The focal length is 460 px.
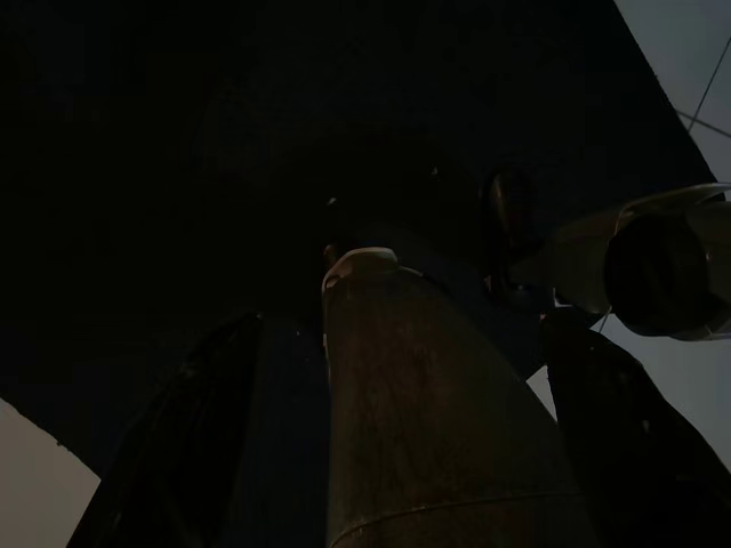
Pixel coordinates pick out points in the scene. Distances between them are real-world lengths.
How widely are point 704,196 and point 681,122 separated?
44.7cm

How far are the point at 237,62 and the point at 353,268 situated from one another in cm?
32.7

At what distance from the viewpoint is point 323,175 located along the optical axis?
577mm

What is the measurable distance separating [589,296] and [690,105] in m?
0.454

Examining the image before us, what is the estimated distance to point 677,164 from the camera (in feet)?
2.180

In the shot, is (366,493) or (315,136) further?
(315,136)

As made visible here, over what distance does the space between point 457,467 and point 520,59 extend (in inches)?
23.60

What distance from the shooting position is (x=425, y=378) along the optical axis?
13.6 centimetres

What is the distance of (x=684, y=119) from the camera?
2.100ft

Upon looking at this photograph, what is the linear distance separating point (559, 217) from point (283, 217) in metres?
0.376

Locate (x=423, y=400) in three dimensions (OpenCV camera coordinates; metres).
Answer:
(0.016, 0.035, 0.128)

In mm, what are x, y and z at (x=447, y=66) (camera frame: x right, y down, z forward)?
(102, -260, 569)

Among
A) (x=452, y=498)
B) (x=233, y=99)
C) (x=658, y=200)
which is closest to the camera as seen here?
(x=452, y=498)

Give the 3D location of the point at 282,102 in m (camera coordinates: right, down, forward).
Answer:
(-0.101, -0.209, 0.552)

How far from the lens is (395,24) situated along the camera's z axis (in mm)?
547

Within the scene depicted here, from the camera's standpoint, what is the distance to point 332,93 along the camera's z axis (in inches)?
22.01

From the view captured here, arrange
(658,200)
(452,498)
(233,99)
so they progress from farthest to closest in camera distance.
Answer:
(233,99)
(658,200)
(452,498)

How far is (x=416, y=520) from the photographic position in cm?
9.8

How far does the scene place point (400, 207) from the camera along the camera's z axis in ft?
1.976

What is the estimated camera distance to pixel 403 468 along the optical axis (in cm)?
11.0

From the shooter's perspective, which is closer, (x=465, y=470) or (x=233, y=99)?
(x=465, y=470)

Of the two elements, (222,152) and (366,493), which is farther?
(222,152)

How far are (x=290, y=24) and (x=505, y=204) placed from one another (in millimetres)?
340
